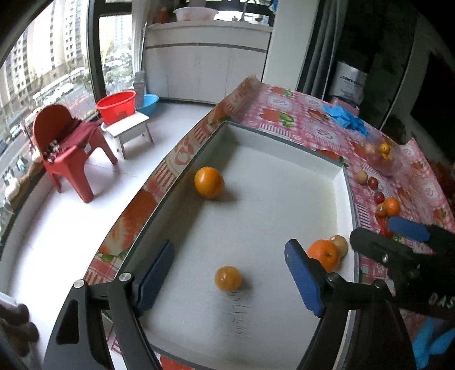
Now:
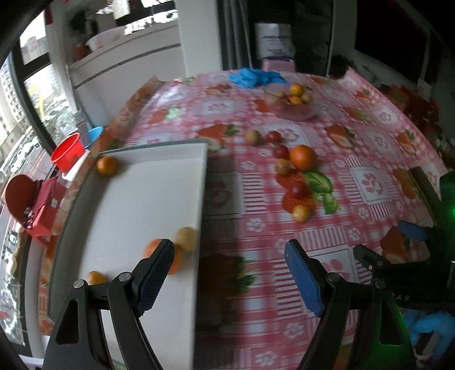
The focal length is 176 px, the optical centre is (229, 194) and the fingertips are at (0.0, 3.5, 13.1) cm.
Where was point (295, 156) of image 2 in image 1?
[388, 204]
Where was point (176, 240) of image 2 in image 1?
[338, 245]
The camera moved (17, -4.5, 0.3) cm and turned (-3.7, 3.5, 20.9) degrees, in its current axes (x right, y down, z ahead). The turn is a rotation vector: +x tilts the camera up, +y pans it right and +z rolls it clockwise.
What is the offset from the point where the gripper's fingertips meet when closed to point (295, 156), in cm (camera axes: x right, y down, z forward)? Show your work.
Same point in image 1: (388, 204)
Lens distortion: too large to triangulate
Depth by eye ~ 22.8 cm
Right of the camera ~ 9.1 cm
Down from the camera ~ -5.4 cm
Offset = (right, down, depth) - fingertips = (9.1, -5.4, 22.8) - (0.0, 3.5, 13.1) = (9.1, -8.9, 9.7) cm
Is that point where the fingertips would close? no
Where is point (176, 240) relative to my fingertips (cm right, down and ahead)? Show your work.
Same point in image 1: (338, 245)
Lens distortion: too large to triangulate
Depth by eye ~ 17.1 cm
Right of the camera ~ -5.5 cm
Down from the camera ~ 4.7 cm
Offset = (right, down, depth) - fingertips = (-5.5, 4.7, 17.1) - (0.0, 3.5, 13.1) = (-5.5, 1.2, 4.0) cm
Is that point where the fingertips would close? no
